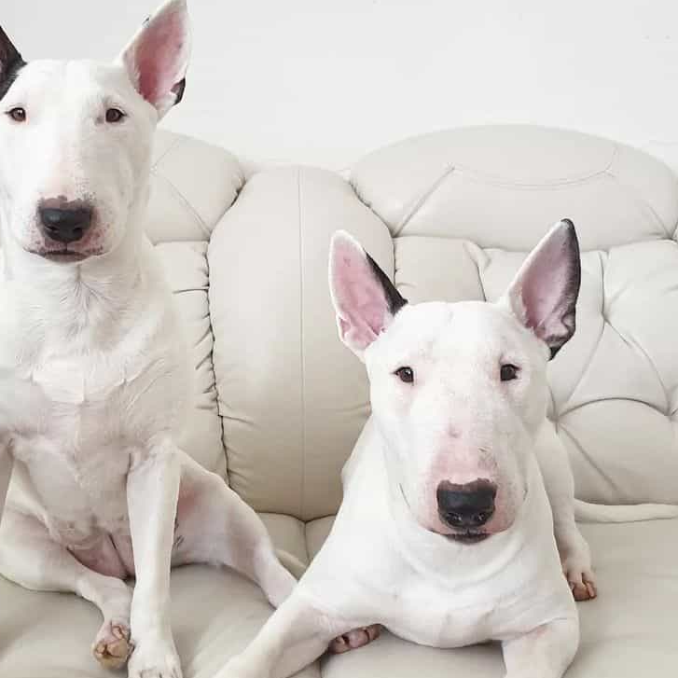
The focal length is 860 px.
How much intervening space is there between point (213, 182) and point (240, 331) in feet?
1.40

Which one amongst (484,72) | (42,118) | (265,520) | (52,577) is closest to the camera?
(42,118)

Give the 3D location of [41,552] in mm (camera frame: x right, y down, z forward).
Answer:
(-479, 344, 1356)

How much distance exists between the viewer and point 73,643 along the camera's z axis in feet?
3.95

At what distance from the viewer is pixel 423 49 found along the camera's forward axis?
234 cm

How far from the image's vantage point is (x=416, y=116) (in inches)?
93.1

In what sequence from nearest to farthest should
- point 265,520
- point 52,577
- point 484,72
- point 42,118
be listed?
1. point 42,118
2. point 52,577
3. point 265,520
4. point 484,72

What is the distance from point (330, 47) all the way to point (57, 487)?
1496 millimetres

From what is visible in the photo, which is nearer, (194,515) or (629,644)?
(629,644)

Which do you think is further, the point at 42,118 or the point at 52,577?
the point at 52,577

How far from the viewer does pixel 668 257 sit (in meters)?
2.02

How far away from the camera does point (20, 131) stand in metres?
1.07

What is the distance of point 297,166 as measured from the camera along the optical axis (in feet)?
7.15

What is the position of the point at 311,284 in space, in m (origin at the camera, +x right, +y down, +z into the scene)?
(-0.06, -0.12, 1.88)

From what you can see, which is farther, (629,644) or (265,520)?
(265,520)

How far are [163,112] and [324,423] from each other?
0.78 m

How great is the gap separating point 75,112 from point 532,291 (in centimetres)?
63

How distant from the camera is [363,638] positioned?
1.24 metres

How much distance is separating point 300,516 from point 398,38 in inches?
50.5

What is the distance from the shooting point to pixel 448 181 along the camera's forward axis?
209cm

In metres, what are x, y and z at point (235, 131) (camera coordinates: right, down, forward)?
(-0.28, -0.55, 2.32)

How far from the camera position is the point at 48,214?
1.00 metres

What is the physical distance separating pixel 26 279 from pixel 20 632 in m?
0.51
